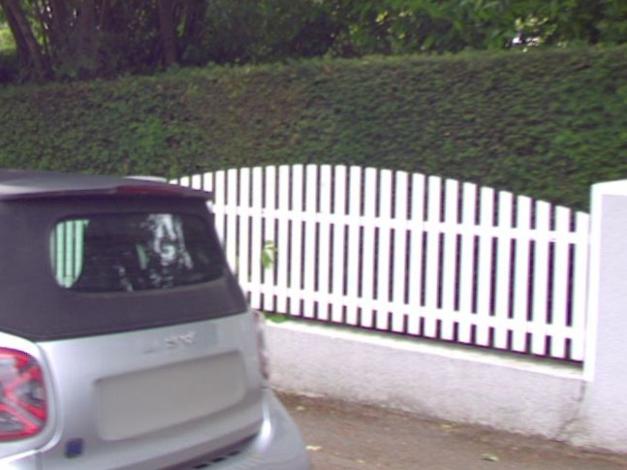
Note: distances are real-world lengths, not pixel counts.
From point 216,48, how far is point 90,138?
2244mm

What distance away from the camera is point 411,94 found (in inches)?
239

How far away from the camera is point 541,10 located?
23.6ft

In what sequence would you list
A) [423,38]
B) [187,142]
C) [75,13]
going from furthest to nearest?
[75,13]
[423,38]
[187,142]

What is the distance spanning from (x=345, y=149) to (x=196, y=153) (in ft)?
3.96

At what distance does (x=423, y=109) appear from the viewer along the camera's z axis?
19.8ft

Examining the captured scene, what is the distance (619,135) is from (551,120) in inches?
14.4

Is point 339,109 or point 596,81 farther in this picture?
point 339,109

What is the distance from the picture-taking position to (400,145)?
6.15 metres

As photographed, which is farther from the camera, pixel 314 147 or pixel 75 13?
pixel 75 13

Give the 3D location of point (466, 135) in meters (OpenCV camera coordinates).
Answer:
(0.89, -0.59, 5.95)

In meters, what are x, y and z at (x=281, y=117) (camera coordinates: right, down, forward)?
(-0.22, -0.77, 6.55)

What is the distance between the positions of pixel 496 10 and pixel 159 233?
4739 millimetres

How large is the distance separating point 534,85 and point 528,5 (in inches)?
70.3

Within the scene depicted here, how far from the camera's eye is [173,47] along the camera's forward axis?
375 inches

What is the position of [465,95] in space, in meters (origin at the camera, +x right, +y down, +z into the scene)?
(0.88, -0.81, 5.92)

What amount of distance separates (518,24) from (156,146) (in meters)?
2.74

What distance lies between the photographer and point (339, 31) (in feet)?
28.5

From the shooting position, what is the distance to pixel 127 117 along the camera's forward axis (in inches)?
286

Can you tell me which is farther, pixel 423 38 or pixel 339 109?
pixel 423 38

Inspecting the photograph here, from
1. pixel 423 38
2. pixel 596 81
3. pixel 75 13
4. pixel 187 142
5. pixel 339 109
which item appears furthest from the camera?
pixel 75 13

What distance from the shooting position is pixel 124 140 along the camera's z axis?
7.34 metres

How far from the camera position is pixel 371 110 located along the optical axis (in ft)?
20.4
